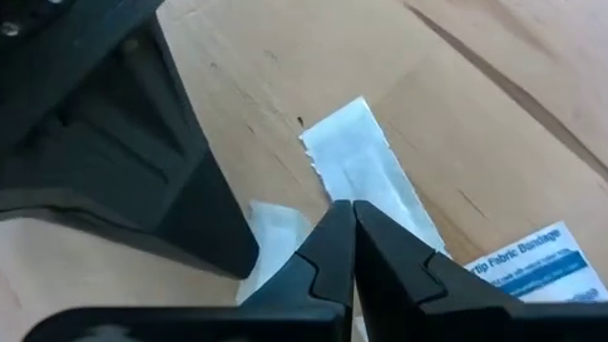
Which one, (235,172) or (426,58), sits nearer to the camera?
(426,58)

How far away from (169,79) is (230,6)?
43 millimetres

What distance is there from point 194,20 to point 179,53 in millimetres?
13

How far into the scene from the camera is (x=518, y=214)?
10.4 centimetres

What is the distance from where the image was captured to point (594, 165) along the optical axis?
9.8cm

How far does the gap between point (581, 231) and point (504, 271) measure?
0.021m

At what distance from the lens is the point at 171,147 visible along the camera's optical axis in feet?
0.359

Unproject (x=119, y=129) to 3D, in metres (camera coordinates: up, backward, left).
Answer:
(0.010, -0.102, 0.045)

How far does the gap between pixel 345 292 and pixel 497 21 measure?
0.087 metres

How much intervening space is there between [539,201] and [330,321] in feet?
0.292

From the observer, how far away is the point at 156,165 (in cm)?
10.6

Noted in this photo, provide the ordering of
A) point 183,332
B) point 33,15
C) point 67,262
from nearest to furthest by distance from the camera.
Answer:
1. point 183,332
2. point 33,15
3. point 67,262

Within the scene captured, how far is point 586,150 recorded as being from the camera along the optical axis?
99 millimetres

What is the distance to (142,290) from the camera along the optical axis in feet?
0.486

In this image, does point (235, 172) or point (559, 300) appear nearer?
point (559, 300)

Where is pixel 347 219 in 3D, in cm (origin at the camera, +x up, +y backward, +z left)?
(-1.1, -9.3, -1.0)

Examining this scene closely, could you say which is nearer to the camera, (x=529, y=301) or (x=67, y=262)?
(x=529, y=301)

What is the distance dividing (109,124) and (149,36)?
0.026 meters

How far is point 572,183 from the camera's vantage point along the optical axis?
0.327ft

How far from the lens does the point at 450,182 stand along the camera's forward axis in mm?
111

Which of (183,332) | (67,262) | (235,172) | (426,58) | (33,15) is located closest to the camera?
(183,332)

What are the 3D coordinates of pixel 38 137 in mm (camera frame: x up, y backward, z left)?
(7, -91, 58)

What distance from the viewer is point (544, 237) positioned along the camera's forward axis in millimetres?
101
